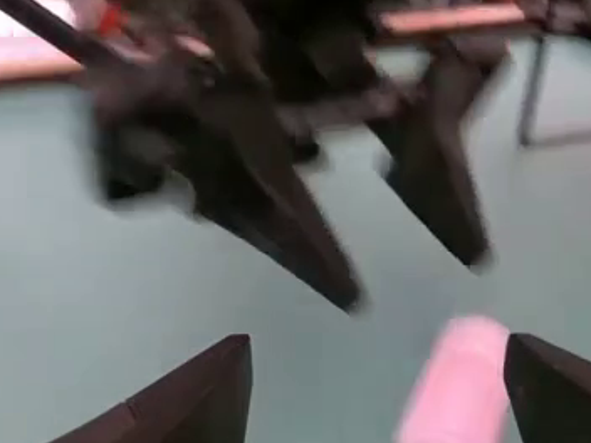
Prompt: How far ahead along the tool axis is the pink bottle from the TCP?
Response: About 5 centimeters

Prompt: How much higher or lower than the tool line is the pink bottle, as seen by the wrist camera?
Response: Down 6 centimeters

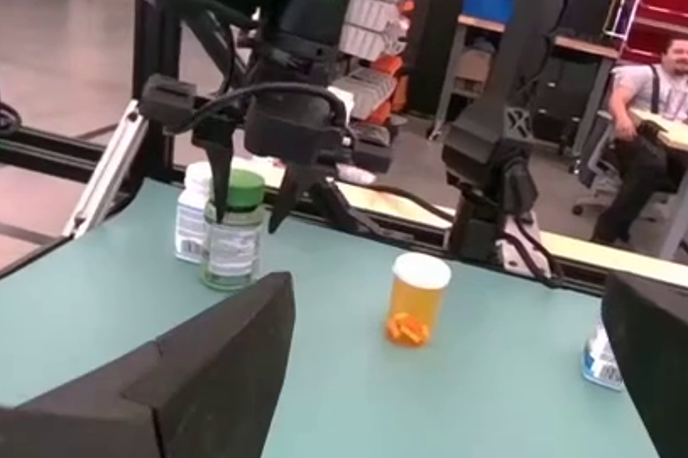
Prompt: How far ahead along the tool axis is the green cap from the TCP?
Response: About 33 centimeters

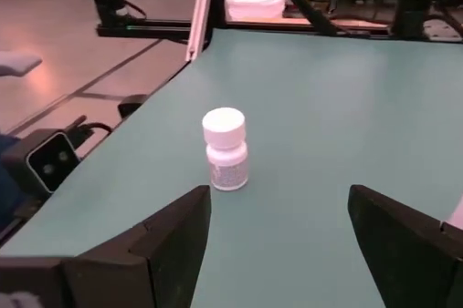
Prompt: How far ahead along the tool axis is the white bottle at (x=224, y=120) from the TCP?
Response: About 13 centimeters

